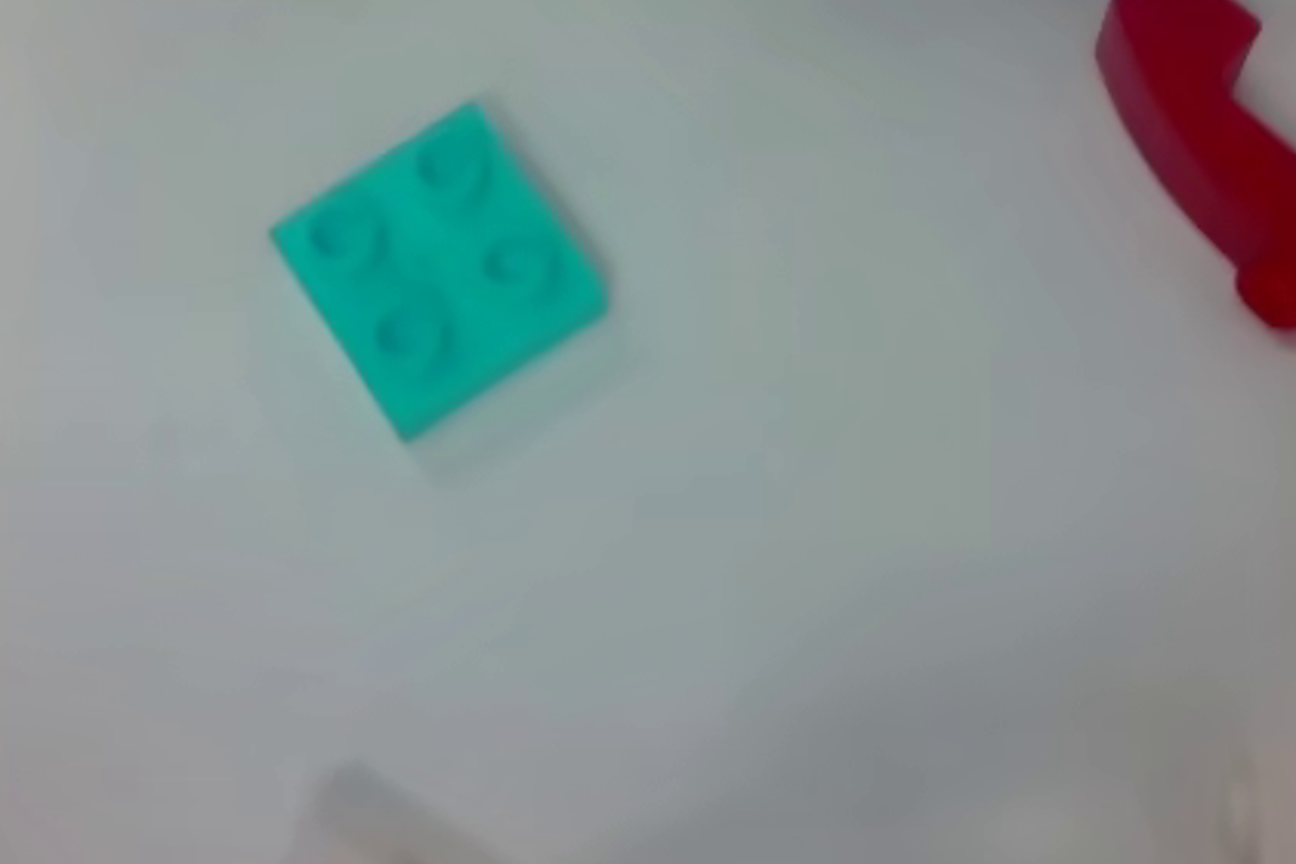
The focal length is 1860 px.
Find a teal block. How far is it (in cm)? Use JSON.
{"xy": [442, 266], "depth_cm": 23.0}
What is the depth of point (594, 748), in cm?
21.6
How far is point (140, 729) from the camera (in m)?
0.223
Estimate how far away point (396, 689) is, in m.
0.221
